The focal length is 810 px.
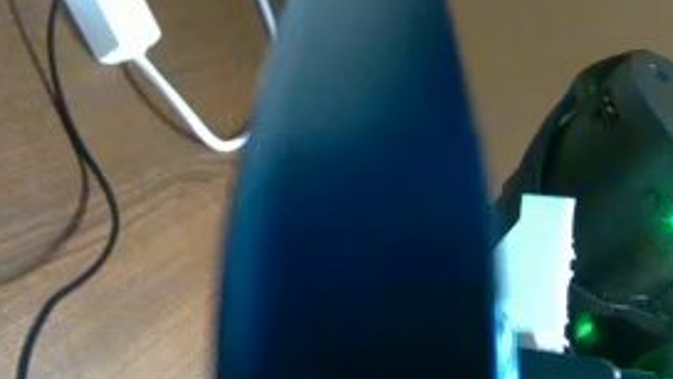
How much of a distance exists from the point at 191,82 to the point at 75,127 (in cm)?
15.1

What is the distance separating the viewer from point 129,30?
561mm

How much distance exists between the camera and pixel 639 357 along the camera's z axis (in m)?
0.23

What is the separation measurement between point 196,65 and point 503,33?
1.230ft

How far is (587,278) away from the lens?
0.23m

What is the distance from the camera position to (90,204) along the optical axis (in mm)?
495

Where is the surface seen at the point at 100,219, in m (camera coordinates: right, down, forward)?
(-0.142, 0.018, 0.496)

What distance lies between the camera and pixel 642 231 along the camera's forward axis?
210 millimetres

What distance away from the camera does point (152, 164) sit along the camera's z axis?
0.56 meters

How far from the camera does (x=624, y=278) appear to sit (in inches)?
8.65

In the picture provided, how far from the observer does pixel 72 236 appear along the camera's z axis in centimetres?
47.3

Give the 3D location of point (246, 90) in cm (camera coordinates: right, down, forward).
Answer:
(-7.9, -8.7, 71.7)

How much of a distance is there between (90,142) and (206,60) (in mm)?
184

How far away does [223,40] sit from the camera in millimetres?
715

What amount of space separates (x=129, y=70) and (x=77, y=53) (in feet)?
0.15

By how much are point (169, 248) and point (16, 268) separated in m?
0.13

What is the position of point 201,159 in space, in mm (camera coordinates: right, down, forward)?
(-101, -22, 615)
